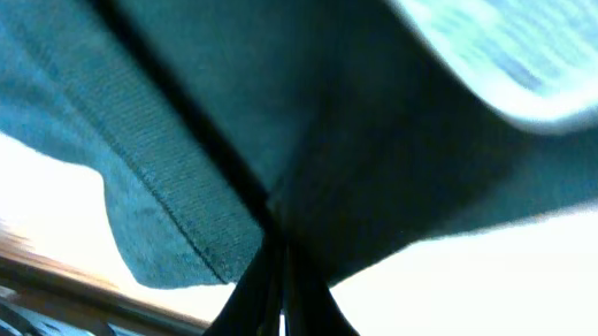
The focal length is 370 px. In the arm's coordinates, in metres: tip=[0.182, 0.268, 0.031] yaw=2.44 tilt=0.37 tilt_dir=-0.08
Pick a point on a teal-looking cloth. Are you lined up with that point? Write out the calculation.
Teal-looking cloth: at (181, 94)
Going straight down, the gripper lands at: (314, 170)
Gap right in the picture ≈ -0.047 m
Gap up in the picture ≈ 0.019 m
Picture right, in the arm's axes = (cos(yaw), sin(yaw)) = (cos(2.44), sin(2.44)) = (-0.764, 0.645)
Picture up, in the arm's axes = (-sin(yaw), cos(yaw)) = (-0.645, -0.764)
Move = gap right × picture right + gap up × picture up = -0.047 × (-0.764, 0.645) + 0.019 × (-0.645, -0.764) = (0.024, -0.045) m
New position = tip + move = (0.182, 0.268) + (0.024, -0.045) = (0.206, 0.223) m
Length of the move = √(0.024² + (-0.045)²) = 0.051 m
Lined up (within 0.02 m)? 0.051 ≥ 0.02, so no
